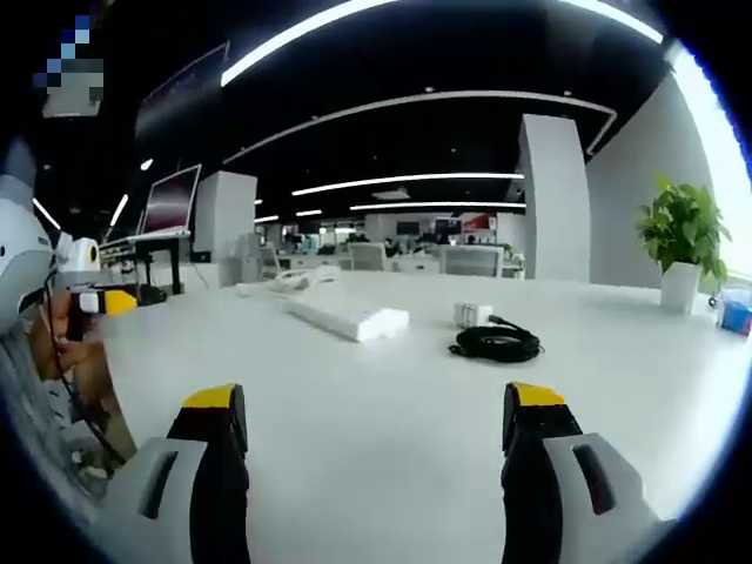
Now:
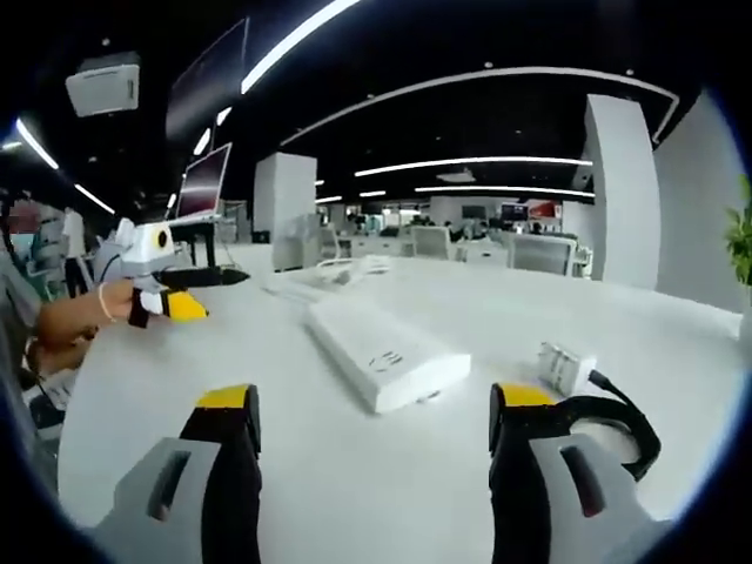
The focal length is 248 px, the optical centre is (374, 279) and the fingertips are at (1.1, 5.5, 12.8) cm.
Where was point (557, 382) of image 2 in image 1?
[467, 324]
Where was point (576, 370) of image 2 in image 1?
[476, 314]
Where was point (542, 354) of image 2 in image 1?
[455, 310]
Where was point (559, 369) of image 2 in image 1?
[466, 315]
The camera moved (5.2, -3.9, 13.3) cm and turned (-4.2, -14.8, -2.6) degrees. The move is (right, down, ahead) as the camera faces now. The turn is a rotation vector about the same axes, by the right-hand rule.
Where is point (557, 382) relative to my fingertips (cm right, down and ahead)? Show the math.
In image 1: (467, 324)
Lens distortion: too large to triangulate
Depth ~ 15.3 cm
Right of the camera ~ 15.4 cm
Down from the camera ~ 8.7 cm
From the fingertips = (right, down, depth) - fingertips = (15.4, 8.7, 15.3) - (1.1, 5.5, 12.8) = (14.3, 3.2, 2.5) cm
If I closed now, would that point be between the fingertips? no
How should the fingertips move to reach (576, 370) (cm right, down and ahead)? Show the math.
In image 1: (476, 314)
Lens distortion: too large to triangulate
Depth ~ 13.7 cm
Right of the camera ~ 15.9 cm
Down from the camera ~ 7.2 cm
From the fingertips = (right, down, depth) - fingertips = (15.9, 7.2, 13.7) - (1.1, 5.5, 12.8) = (14.8, 1.7, 0.9) cm
If I closed now, would that point be between the fingertips? no
